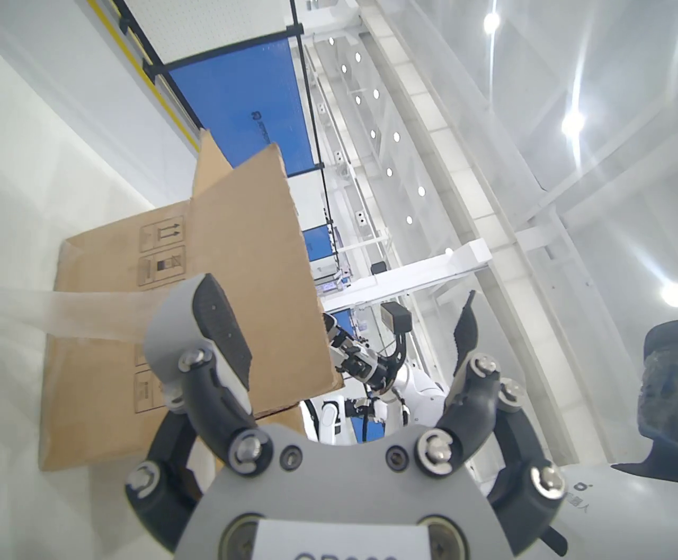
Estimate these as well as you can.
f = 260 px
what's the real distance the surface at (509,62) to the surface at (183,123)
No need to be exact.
approx 4.89 m
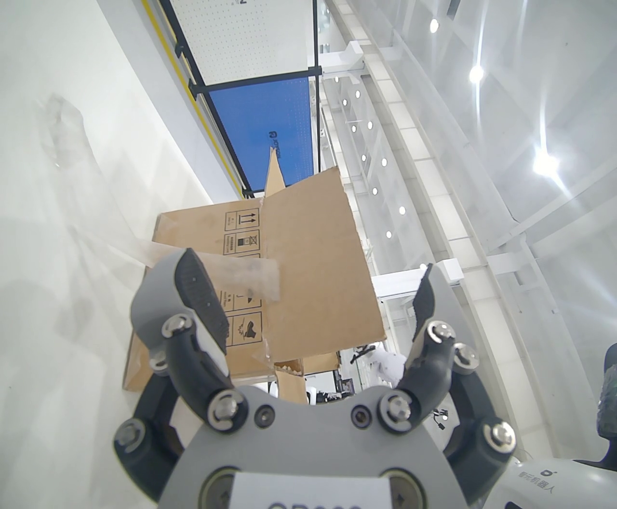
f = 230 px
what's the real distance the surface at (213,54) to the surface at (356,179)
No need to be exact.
approx 6.26 m
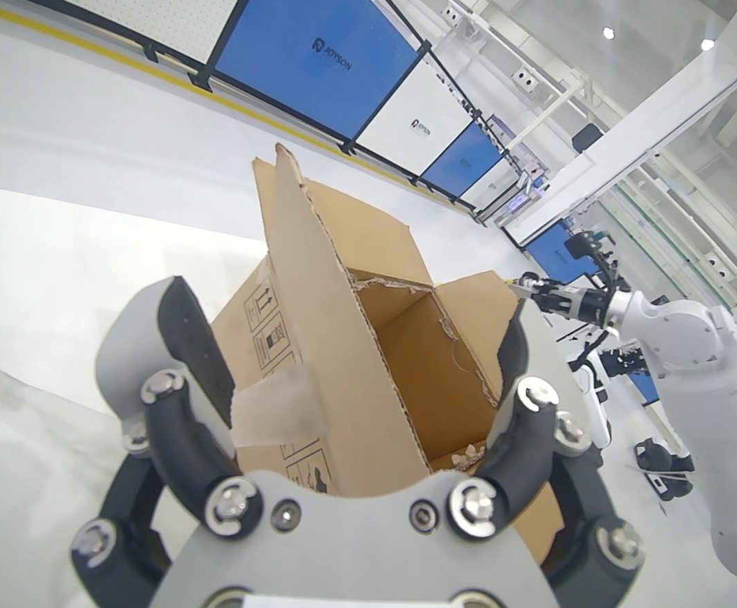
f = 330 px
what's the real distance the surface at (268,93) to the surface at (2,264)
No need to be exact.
approx 2.54 m
